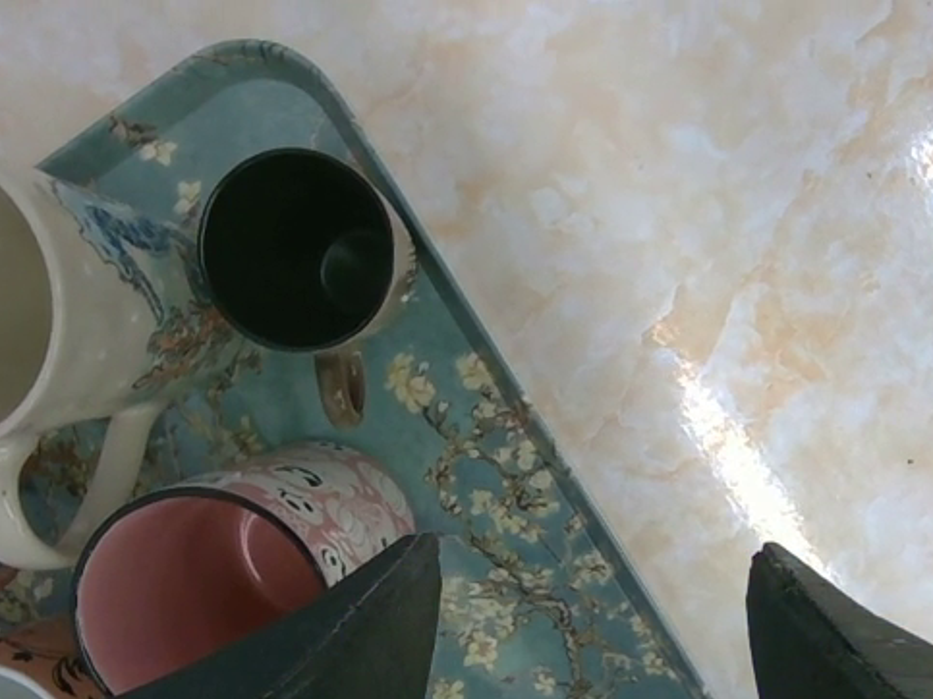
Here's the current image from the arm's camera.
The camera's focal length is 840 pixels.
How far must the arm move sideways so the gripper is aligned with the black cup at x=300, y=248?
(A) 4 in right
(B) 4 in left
B
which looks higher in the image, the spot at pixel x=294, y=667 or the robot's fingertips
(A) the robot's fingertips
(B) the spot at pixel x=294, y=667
A
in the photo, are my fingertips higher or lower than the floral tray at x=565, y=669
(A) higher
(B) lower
A
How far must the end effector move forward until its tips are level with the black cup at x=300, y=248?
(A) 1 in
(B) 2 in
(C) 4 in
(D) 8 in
D
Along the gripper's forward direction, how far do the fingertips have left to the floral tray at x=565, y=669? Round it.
4 in
